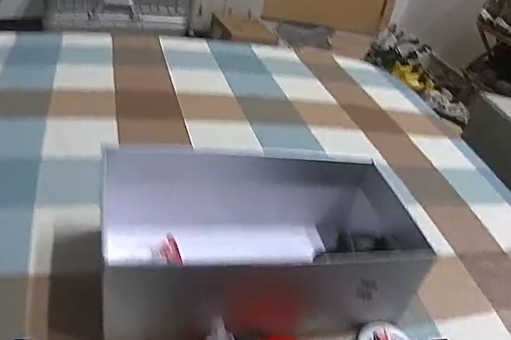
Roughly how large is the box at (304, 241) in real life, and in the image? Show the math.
Actual size ≈ 20.0 cm
Edge pixels: (100, 247), (426, 239)
Size in pixels = √((426 − 100)² + (247 − 239)²) = 326 px
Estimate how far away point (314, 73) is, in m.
0.606
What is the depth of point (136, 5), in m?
1.387
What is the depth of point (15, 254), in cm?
27.6
